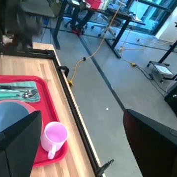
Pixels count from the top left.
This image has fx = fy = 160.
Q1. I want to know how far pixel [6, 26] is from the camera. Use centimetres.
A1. 39.0 cm.

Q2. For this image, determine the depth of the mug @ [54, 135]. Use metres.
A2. I'd estimate 0.588 m.

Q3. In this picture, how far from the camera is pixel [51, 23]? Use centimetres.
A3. Looks like 344.5 cm.

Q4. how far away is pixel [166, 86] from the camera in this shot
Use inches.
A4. 132.2 in from the camera.

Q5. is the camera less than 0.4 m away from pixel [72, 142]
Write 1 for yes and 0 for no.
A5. 0

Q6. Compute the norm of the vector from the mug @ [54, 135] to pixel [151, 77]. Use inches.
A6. Just about 124.3 in.

